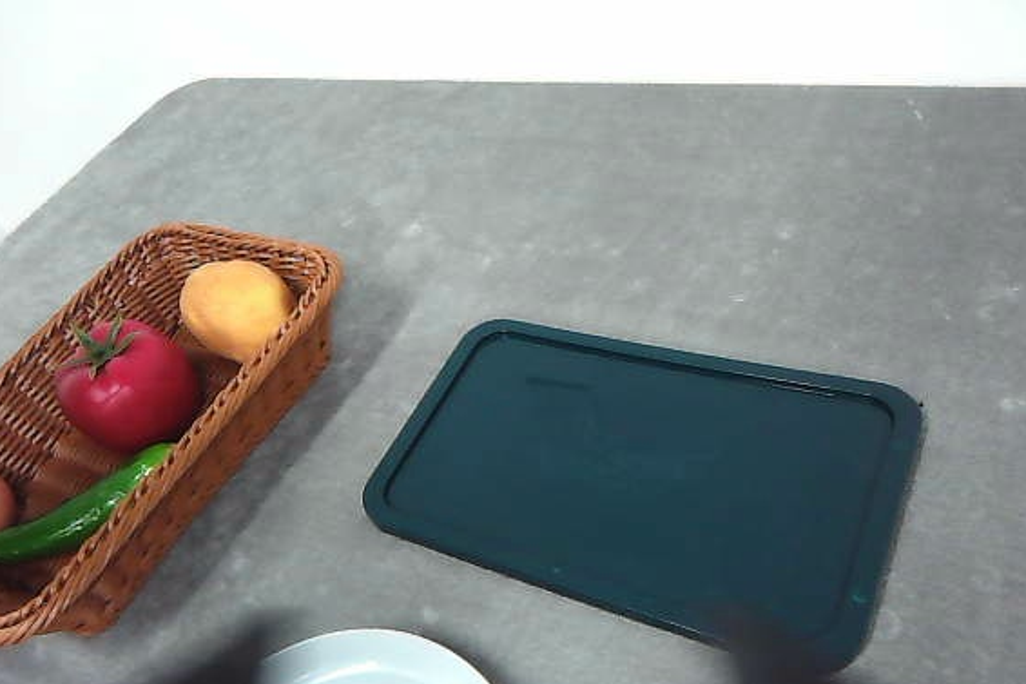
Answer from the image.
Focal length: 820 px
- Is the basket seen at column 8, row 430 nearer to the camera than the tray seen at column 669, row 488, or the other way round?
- Pretty sure it's the tray.
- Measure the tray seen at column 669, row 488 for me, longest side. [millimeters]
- Estimated 267 mm.
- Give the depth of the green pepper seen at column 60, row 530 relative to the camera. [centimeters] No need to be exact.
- Looks like 47 cm.
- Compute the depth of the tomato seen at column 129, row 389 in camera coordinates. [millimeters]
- 482 mm or so.
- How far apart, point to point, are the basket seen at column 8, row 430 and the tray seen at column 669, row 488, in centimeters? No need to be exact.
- Looks like 42 cm.
